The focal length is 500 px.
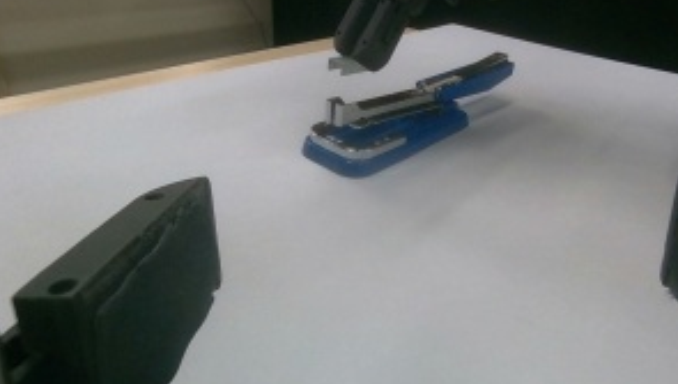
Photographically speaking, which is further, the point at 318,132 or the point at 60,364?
the point at 318,132

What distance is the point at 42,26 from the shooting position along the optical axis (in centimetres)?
146.8

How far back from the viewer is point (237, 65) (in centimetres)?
50.5

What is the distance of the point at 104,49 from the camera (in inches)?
62.51

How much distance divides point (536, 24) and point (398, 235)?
724 millimetres

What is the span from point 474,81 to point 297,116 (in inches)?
5.70

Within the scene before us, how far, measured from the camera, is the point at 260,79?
457 millimetres

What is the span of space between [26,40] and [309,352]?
1.600 m

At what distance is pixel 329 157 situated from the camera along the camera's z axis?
0.317m

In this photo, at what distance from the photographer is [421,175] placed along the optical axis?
31.7 cm

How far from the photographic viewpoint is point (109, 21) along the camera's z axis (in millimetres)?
1560

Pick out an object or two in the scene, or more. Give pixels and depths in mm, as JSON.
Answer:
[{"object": "strip", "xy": [345, 65], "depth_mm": 306}]

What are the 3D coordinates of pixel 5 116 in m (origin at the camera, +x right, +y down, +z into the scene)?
(-0.231, -0.054, 0.369)

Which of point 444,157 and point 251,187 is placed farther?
point 444,157

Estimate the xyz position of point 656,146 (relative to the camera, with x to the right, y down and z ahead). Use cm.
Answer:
(25.1, -3.6, 36.8)

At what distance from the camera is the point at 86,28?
153.3cm

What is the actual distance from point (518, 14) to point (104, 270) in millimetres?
917

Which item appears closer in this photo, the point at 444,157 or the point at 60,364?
the point at 60,364
